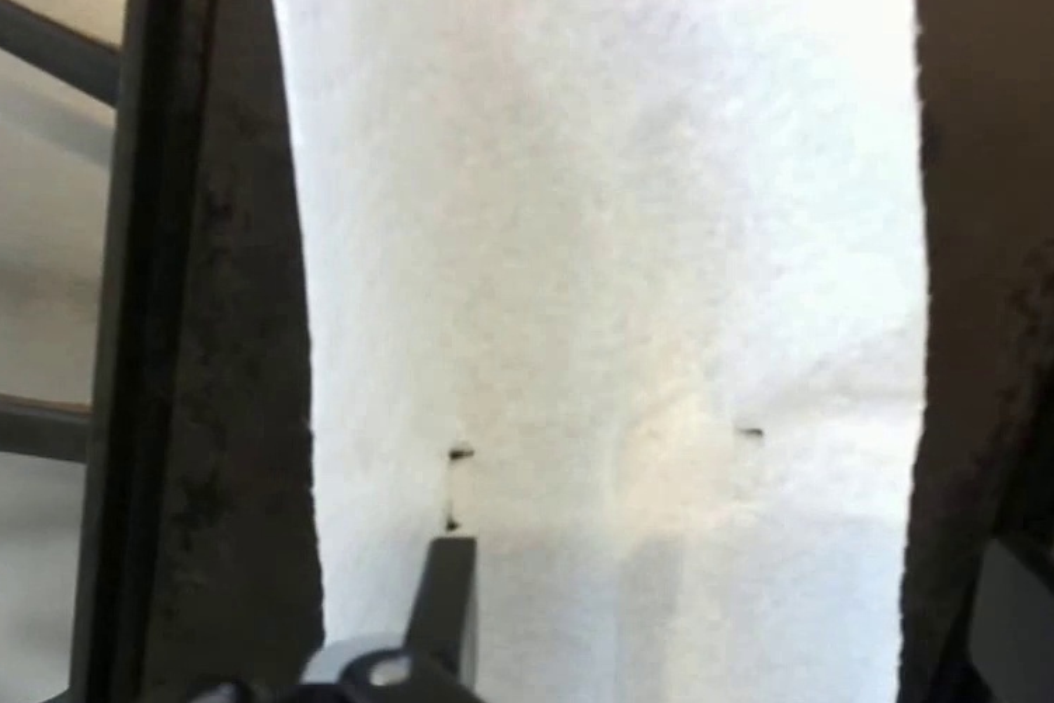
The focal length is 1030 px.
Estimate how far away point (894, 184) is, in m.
0.17
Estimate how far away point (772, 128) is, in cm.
16.8
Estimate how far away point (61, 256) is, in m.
0.29
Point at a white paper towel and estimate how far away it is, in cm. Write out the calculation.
Position in the image: (608, 143)
Endpoints: (315, 389), (921, 389)
Size in pixels = 921 - 315 = 606 px
Actual size ≈ 10.3 cm
Distance from the camera = focal length × actual size / size in pixels = 1030 × 10.3 / 606 = 17.5 cm
